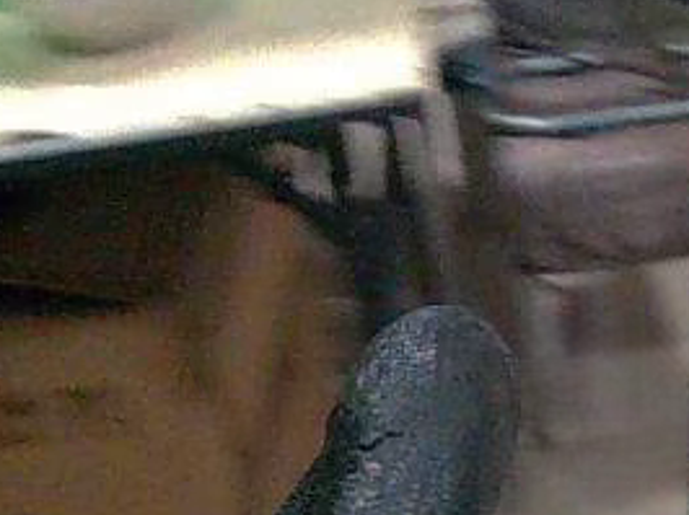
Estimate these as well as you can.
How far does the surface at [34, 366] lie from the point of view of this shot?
0.887 meters
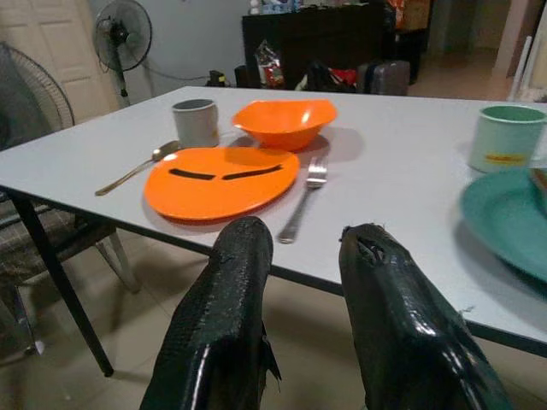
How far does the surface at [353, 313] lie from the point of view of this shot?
0.088 meters
